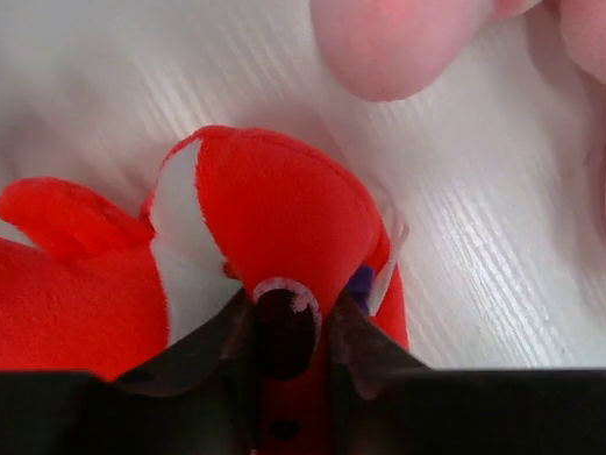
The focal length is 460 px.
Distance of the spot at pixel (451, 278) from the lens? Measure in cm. around 18.3 cm
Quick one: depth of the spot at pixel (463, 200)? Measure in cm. around 17.3 cm
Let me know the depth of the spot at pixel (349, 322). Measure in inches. around 4.2 in
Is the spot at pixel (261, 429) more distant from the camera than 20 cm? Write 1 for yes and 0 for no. 0
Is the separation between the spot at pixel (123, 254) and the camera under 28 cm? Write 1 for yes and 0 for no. 1
